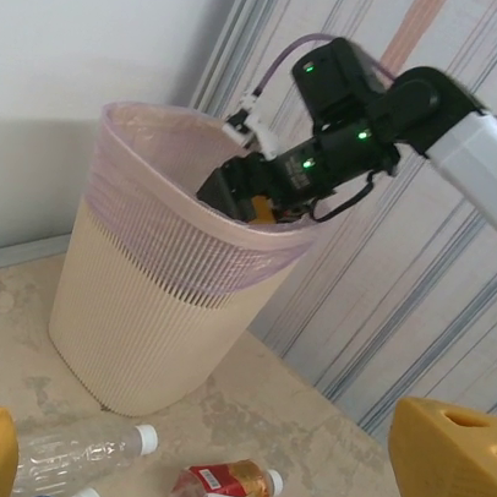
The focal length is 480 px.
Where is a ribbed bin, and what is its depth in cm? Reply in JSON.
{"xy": [165, 280], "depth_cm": 45.4}
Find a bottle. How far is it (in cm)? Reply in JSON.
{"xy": [212, 496], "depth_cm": 46.2}
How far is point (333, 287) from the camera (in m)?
0.798
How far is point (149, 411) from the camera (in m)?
0.586
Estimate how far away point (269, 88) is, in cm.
80.0
